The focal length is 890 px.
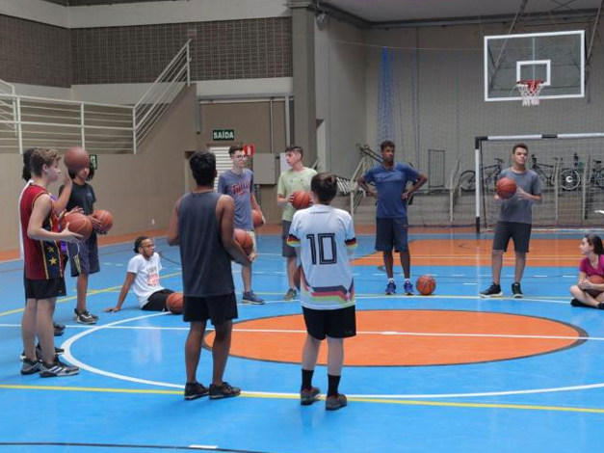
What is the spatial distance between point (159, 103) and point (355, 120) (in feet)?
19.9

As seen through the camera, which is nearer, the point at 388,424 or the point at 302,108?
the point at 388,424

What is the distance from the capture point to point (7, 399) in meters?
6.72

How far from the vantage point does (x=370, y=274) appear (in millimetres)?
13809

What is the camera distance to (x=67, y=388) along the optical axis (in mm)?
6948

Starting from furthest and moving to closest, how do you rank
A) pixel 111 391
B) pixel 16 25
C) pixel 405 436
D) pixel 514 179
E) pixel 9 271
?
pixel 16 25 > pixel 9 271 > pixel 514 179 > pixel 111 391 > pixel 405 436

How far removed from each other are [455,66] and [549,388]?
21568 mm

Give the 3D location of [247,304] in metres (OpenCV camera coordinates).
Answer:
(-0.68, 0.96, 11.04)

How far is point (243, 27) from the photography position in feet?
80.7

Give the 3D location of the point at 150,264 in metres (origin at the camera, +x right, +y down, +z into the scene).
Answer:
(-1.80, 0.45, 10.59)

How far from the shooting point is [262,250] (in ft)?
59.8

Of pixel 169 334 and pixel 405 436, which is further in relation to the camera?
pixel 169 334

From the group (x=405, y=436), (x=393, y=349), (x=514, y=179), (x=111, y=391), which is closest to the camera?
(x=405, y=436)

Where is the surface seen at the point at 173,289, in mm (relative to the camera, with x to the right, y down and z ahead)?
(-1790, 882, 12453)

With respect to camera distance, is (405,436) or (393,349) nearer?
(405,436)

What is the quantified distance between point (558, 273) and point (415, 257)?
319 centimetres

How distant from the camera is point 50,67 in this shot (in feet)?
82.2

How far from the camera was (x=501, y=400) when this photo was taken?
20.5 feet

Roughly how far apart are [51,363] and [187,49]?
18.7 meters

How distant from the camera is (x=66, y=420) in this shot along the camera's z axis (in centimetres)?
605

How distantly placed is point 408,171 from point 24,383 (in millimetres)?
6099

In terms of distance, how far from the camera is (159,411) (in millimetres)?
6232

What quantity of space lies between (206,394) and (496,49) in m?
14.6
